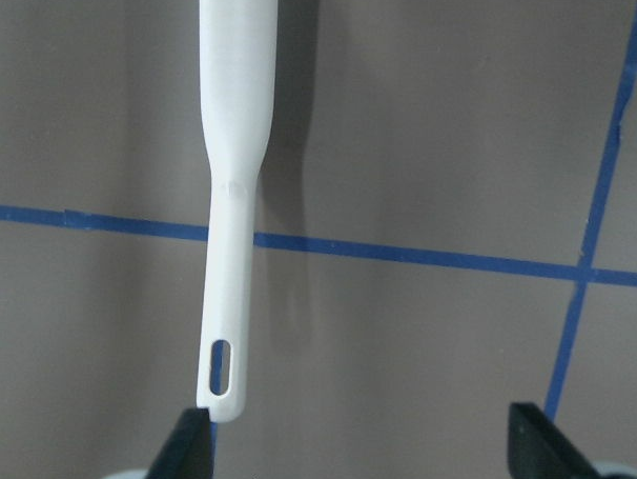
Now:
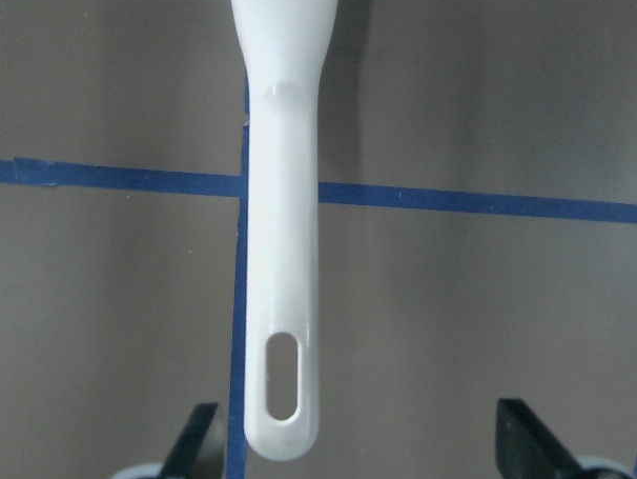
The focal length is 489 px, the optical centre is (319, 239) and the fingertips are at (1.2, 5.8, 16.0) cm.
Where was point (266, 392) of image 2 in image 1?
[210, 377]
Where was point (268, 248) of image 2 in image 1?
[216, 286]
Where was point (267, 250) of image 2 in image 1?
[215, 286]
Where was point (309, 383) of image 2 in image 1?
[238, 373]
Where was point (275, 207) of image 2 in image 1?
[222, 260]
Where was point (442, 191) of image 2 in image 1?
[365, 244]
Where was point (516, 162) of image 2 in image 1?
[421, 226]
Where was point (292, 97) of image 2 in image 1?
[236, 190]
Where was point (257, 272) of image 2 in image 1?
[208, 300]
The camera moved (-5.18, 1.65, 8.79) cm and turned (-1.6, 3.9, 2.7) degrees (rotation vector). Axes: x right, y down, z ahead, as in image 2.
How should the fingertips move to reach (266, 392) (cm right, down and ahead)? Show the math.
In image 1: (210, 377)
Lens distortion: small
Corrected for the turn = (210, 377) rotated by (1.6, -3.9, -2.7) degrees = (182, 370)
Shift in x = 182 - 266 = -84 px
Pixels from centre = 182 - 319 = -137 px
Depth = (focal length * move right - pixels from centre * move ahead) / shift = (489 * (-5.18) - (-137) * 8.79) / (-84) = (-2533.02 - (-1204.23)) / (-84) = -1328.79 / (-84) = 15.8 cm
Right of the camera = (x - centre x) * depth / focal length = (266 - 319) * 15.8 / 489 = -1.7 cm
Down from the camera = (y - centre y) * depth / focal length = (392 - 239) * 15.8 / 489 = 4.9 cm
From the fingertips = (right, down, depth) - fingertips = (-1.7, 4.9, 15.8) - (1.2, 5.8, 16.0) = (-2.9, -0.9, -0.2) cm
Between the fingers? maybe
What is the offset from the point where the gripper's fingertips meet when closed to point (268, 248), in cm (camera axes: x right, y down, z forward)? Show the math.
In image 1: (216, 286)
Lens distortion: small
Corrected for the turn = (216, 286) rotated by (1.6, -3.9, -2.7) degrees = (183, 279)
Shift in x = 183 - 268 = -85 px
Pixels from centre = 183 - 319 = -136 px
Depth = (focal length * move right - pixels from centre * move ahead) / shift = (489 * (-5.18) - (-136) * 8.79) / (-85) = (-2533.02 - (-1195.44)) / (-85) = -1337.58 / (-85) = 15.7 cm
Right of the camera = (x - centre x) * depth / focal length = (268 - 319) * 15.7 / 489 = -1.6 cm
Down from the camera = (y - centre y) * depth / focal length = (248 - 239) * 15.7 / 489 = 0.3 cm
From the fingertips = (right, down, depth) - fingertips = (-1.6, 0.3, 15.7) - (1.2, 5.8, 16.0) = (-2.8, -5.5, -0.3) cm
Between the fingers? no
